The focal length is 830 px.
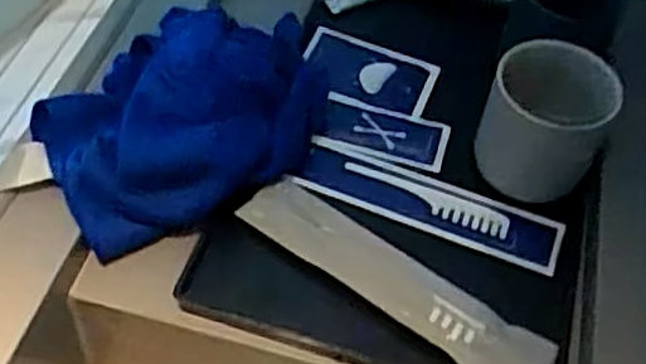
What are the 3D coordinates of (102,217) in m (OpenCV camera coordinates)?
(-0.139, 0.022, 0.521)

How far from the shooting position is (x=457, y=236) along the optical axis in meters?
0.56

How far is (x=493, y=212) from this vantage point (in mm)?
572

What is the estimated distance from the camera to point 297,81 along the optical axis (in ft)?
1.94

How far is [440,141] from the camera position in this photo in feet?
2.01

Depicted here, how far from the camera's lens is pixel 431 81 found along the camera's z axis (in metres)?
0.64

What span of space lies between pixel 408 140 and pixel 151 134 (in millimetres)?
189

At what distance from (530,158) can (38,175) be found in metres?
0.33

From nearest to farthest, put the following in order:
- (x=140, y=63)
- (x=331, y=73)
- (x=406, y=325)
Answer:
(x=406, y=325), (x=140, y=63), (x=331, y=73)

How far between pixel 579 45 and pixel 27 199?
1.217ft

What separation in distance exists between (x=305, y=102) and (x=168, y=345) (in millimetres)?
193

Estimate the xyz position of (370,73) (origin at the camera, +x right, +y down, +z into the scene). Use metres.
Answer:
(0.037, -0.083, 0.637)

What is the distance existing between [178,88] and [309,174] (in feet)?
0.36

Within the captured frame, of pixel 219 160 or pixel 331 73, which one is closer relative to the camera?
pixel 219 160

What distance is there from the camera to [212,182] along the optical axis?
53.8 centimetres

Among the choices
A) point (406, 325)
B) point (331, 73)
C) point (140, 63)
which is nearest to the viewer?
point (406, 325)

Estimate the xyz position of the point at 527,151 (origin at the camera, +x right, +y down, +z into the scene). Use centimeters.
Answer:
(14.2, -2.1, 58.3)

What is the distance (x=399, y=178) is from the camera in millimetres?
593

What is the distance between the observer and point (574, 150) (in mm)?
575

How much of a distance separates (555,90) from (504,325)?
0.17 m

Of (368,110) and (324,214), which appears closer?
(324,214)

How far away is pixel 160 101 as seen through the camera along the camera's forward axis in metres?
0.54

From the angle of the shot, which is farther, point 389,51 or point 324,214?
point 389,51
